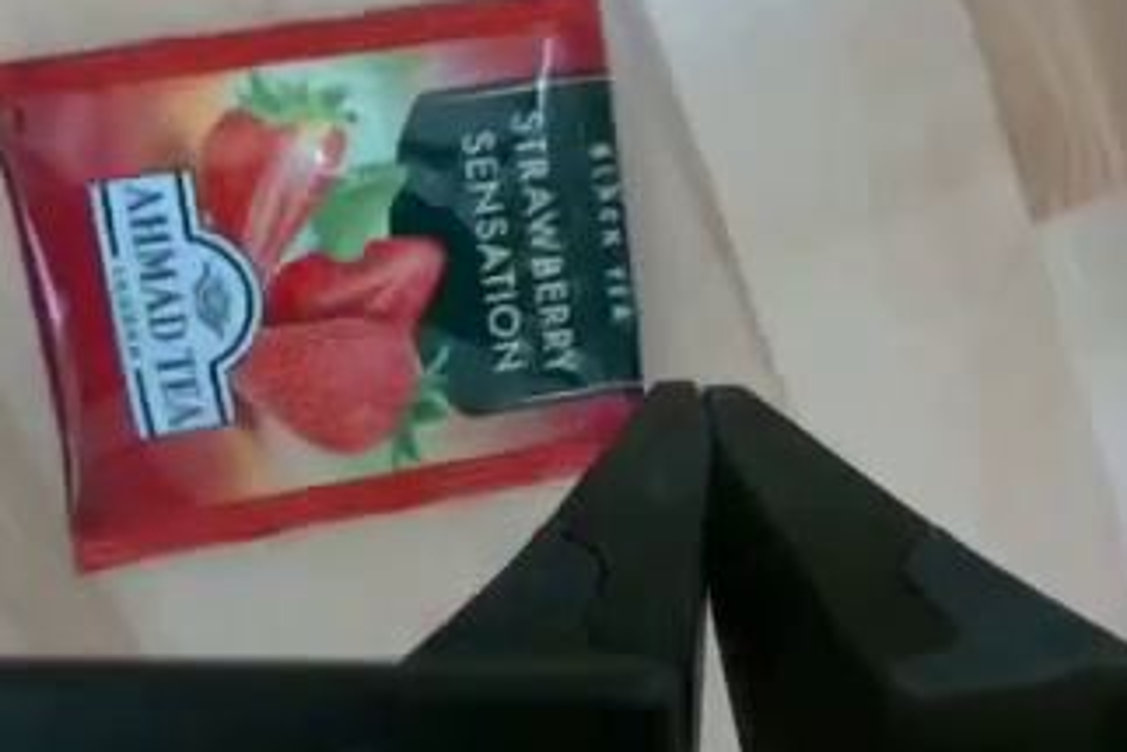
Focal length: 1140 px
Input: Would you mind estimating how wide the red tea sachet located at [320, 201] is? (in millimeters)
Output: Looks like 73 millimetres.
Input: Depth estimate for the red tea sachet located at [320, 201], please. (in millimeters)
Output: It's about 140 millimetres away.
